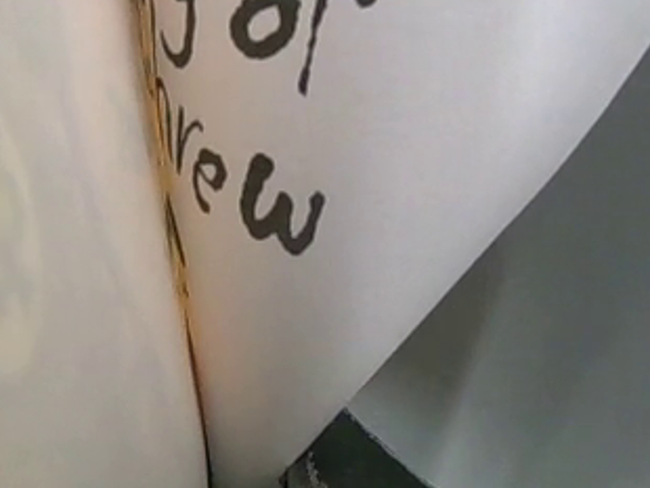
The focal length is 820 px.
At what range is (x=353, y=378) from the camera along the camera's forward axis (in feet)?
0.337

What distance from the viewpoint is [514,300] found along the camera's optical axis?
0.189 m

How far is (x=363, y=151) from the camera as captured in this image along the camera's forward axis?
98 mm

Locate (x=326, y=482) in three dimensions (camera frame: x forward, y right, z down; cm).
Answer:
(8.4, 0.0, 2.4)

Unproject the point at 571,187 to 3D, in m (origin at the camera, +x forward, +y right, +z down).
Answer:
(0.178, 0.052, -0.012)

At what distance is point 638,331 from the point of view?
17.3 cm

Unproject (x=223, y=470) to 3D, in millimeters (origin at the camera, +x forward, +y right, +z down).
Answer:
(90, -11, 25)

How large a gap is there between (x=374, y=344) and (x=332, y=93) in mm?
31

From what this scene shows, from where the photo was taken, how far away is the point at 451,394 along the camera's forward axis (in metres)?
0.202

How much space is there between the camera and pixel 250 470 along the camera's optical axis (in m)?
0.090

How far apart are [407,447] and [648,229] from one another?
83mm

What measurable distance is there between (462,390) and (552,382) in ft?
0.076

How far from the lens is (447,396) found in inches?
8.01

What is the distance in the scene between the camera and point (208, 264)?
10.0cm

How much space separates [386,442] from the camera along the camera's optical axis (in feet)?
0.712
